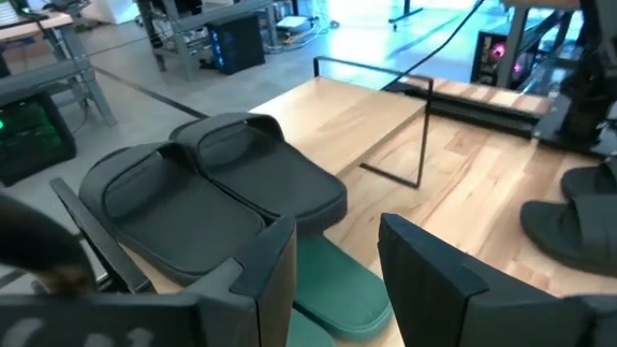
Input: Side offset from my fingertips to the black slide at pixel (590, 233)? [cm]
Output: Right by 30.8 centimetres.
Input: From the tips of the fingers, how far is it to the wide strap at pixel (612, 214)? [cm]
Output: Around 44.4 centimetres.
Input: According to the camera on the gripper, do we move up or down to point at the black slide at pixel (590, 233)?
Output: Down.
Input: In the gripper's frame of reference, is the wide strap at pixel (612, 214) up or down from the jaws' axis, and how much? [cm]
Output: Down by 12.8 centimetres.
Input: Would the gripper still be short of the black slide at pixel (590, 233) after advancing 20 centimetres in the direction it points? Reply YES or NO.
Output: YES.
